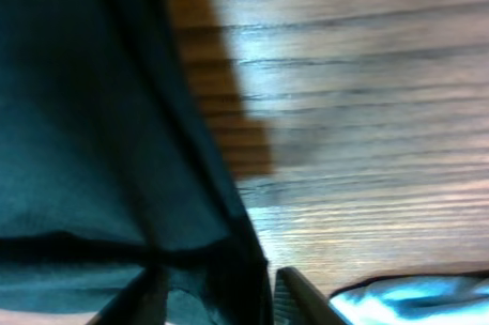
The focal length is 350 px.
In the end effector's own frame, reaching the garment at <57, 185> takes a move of 0.044 m left, 0.025 m up and 0.009 m forward.
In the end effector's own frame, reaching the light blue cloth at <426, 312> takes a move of 0.088 m right, 0.050 m down and 0.035 m forward.
